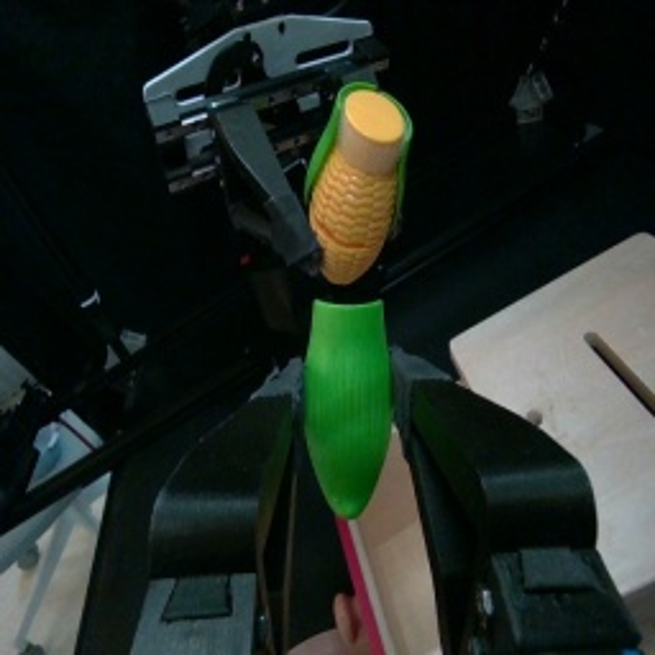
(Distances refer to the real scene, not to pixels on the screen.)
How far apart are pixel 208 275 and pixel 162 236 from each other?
80 mm

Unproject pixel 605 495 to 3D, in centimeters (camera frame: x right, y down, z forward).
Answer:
(12.3, 5.7, 17.8)

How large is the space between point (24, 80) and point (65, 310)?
25.5 centimetres

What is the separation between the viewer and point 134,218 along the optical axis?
59.3 centimetres

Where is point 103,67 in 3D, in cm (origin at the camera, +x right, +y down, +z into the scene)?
(-28.2, -24.1, 49.6)

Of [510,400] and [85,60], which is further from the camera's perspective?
[85,60]

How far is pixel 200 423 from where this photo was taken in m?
0.520

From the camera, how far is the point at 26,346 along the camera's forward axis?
591 mm

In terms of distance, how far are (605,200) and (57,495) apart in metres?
0.726

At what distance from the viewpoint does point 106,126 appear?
0.528 metres

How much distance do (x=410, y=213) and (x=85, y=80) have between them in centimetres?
44.4

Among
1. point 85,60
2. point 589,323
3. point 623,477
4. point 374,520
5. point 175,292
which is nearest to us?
point 623,477

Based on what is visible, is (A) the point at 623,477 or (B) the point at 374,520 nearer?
(A) the point at 623,477

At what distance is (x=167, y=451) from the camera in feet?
1.685

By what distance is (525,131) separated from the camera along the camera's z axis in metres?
0.592

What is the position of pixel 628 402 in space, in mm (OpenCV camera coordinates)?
(148, 29, 197)

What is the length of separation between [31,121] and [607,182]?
711mm

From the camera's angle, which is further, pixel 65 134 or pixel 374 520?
pixel 65 134

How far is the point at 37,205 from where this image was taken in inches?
21.76

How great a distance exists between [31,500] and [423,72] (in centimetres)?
69.0

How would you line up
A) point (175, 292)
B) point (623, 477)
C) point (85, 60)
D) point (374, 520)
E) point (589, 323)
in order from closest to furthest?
1. point (623, 477)
2. point (589, 323)
3. point (374, 520)
4. point (85, 60)
5. point (175, 292)

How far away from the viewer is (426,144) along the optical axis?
627 millimetres

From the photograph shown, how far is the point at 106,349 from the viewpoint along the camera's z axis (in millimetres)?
668
